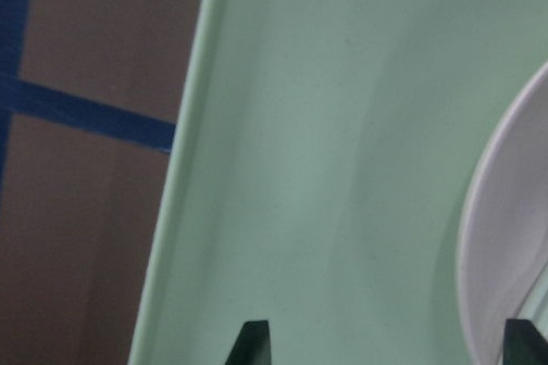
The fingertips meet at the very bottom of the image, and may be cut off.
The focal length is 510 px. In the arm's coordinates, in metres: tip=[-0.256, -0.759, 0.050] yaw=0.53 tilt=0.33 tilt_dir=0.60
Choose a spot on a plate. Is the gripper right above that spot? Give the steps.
Plate: pixel (535, 168)
Where the gripper would land: (346, 304)
Gap right in the image: about 0.079 m
Gap up in the image: about 0.050 m
Image right, in the arm's axes = (cos(yaw), sin(yaw)) = (cos(0.53), sin(0.53)) = (0.863, 0.506)
Image up, in the arm's axes = (-sin(yaw), cos(yaw)) = (-0.506, 0.863)
Move = gap right * image right + gap up * image up = 0.079 * (0.863, 0.506) + 0.050 * (-0.506, 0.863) = (0.043, 0.083) m
Goal = tip + move = (-0.256, -0.759) + (0.043, 0.083) = (-0.213, -0.676) m
Length of the move = sqrt(0.043^2 + 0.083^2) = 0.093 m
Lined up (within 0.02 m)? 0.093 >= 0.02, so no
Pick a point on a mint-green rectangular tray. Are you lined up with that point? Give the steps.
Mint-green rectangular tray: pixel (349, 90)
Where the gripper would land: (346, 304)
Gap right in the image: about 0.001 m
Gap up in the image: about 0.081 m
Image right, in the arm's axes = (cos(yaw), sin(yaw)) = (cos(0.53), sin(0.53)) = (0.863, 0.506)
Image up, in the arm's axes = (-sin(yaw), cos(yaw)) = (-0.506, 0.863)
Move = gap right * image right + gap up * image up = 0.001 * (0.863, 0.506) + 0.081 * (-0.506, 0.863) = (-0.040, 0.070) m
Goal = tip + move = (-0.256, -0.759) + (-0.040, 0.070) = (-0.296, -0.689) m
Length of the move = sqrt((-0.040)^2 + 0.070^2) = 0.081 m
Lined up (within 0.02 m)? 0.081 >= 0.02, so no
